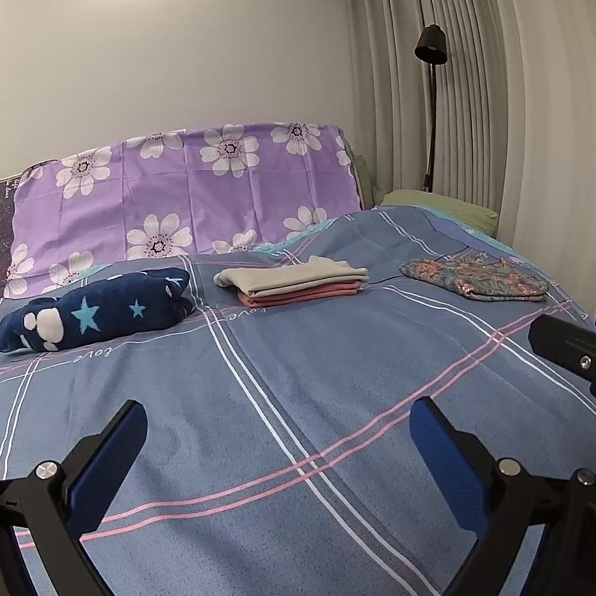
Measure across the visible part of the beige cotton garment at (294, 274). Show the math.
Actual size ≈ 26.8 cm
Edge pixels: (220, 286), (352, 266)
Apparent size = √((352 - 220)² + (286 - 266)²) = 134 px
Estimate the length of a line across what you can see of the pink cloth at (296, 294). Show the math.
Actual size ≈ 21.7 cm
Edge pixels: (239, 299), (358, 290)
Apparent size = √((358 - 239)² + (299 - 290)²) = 119 px
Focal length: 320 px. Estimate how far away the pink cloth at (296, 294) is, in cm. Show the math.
Distance = focal length × actual size / apparent size = 320 × 21.7 / 119 = 58.4 cm
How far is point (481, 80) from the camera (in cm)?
79.3
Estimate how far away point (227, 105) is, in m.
1.169
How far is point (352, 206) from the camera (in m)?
1.342
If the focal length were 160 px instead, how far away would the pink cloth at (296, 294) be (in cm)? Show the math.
Distance = focal length × actual size / apparent size = 160 × 21.7 / 119 = 29.2 cm
